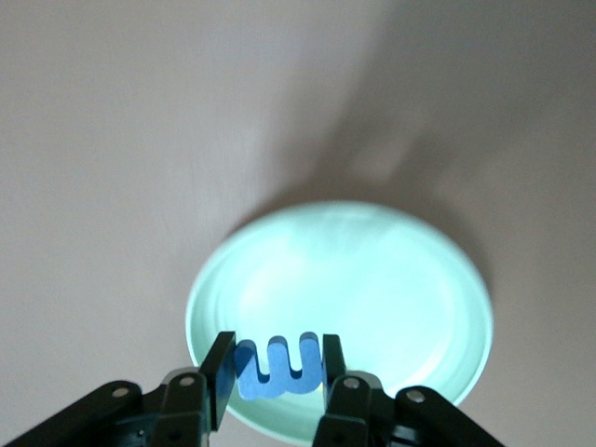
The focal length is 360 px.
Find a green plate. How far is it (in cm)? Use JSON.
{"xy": [365, 274], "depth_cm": 23.8}
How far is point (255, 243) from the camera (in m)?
0.229
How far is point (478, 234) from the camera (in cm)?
22.6
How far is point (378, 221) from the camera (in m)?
0.210
